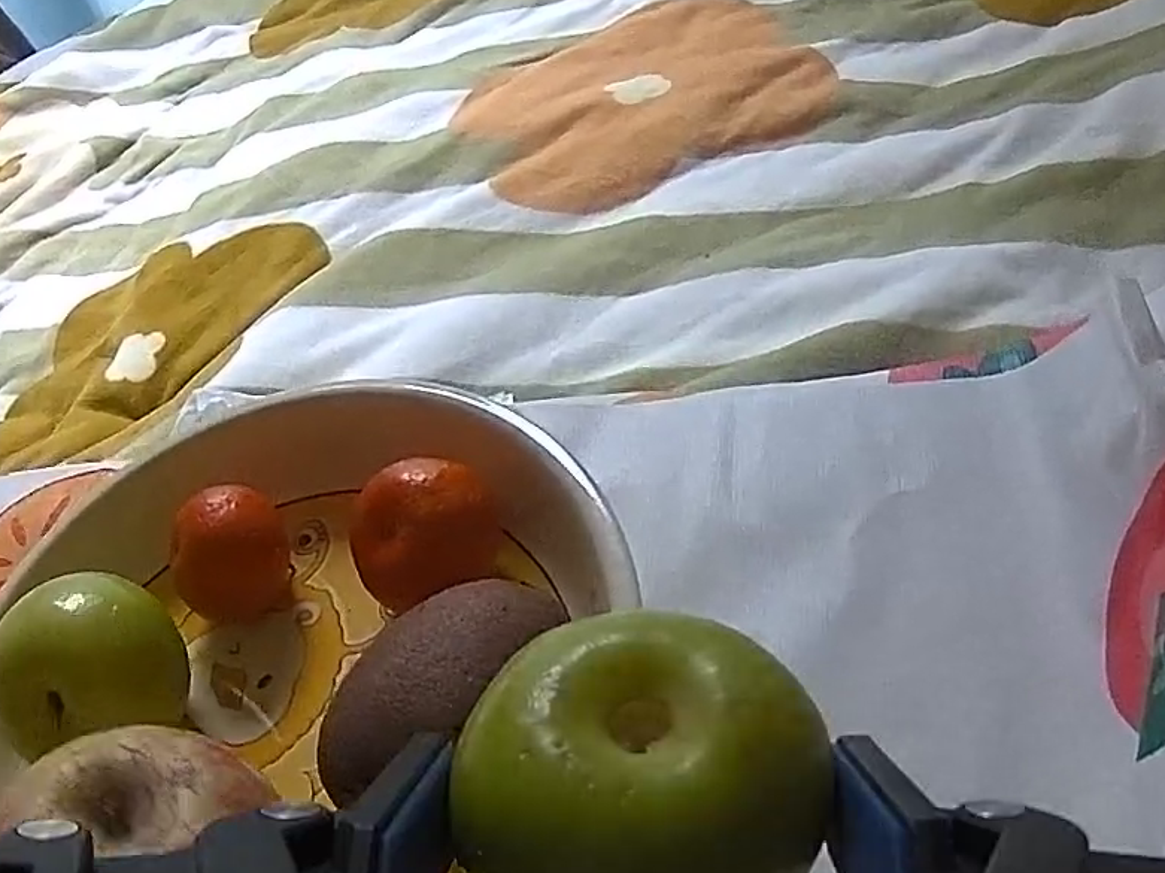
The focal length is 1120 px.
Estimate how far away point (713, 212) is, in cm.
68.4
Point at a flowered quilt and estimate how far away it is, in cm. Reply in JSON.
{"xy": [862, 99], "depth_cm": 72.7}
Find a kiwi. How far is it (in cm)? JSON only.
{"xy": [424, 672], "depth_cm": 23.1}
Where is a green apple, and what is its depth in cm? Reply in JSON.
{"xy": [639, 773], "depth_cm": 11.8}
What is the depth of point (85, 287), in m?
0.858
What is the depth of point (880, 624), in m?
0.259
